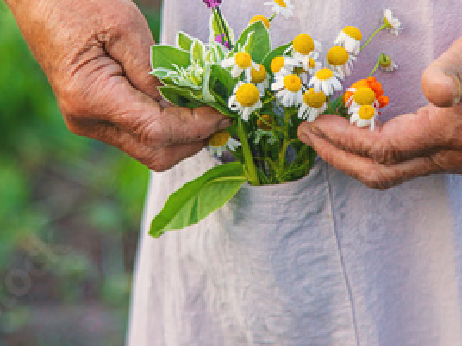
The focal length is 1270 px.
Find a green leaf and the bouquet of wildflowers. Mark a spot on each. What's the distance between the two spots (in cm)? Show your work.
Green leaf: at (199, 198), depth ≈ 74.1 cm
Bouquet of wildflowers: at (257, 95), depth ≈ 70.9 cm
Gap across the image ≈ 7.0 cm
Depth gap = 74.1 − 70.9 = 3.2 cm
Straight-line distance = √(gap across the image² + depth gap²) = √(7.0² + 3.2²) = 7.7 cm
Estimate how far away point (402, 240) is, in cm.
76.6
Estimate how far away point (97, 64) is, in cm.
75.1
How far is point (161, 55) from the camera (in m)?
0.726
